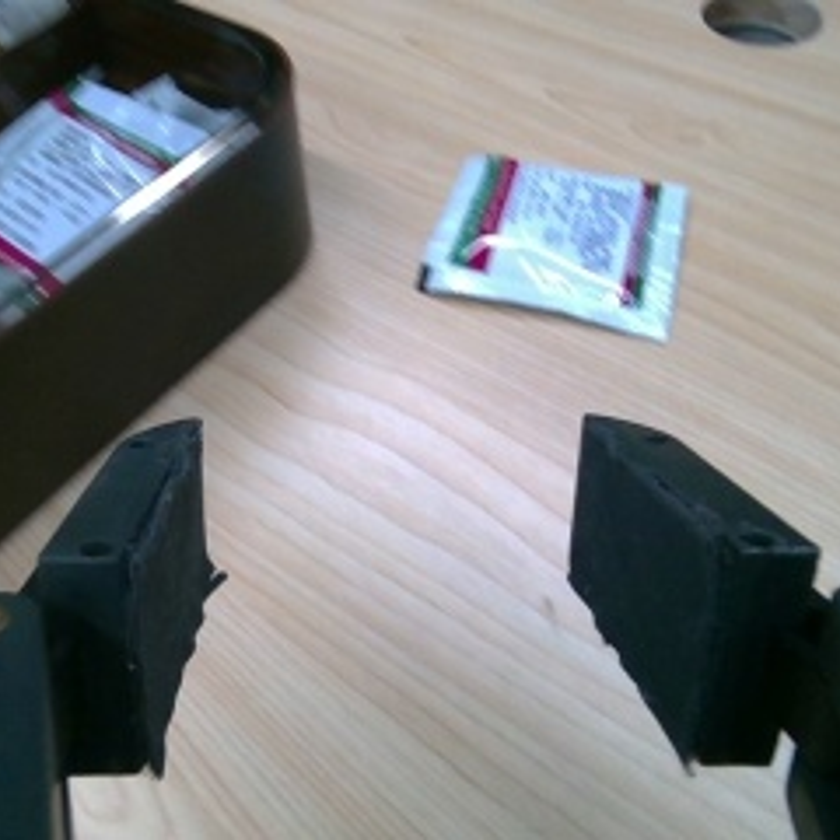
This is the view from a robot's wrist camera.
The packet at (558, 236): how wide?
82 mm
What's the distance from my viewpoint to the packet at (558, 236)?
264 mm
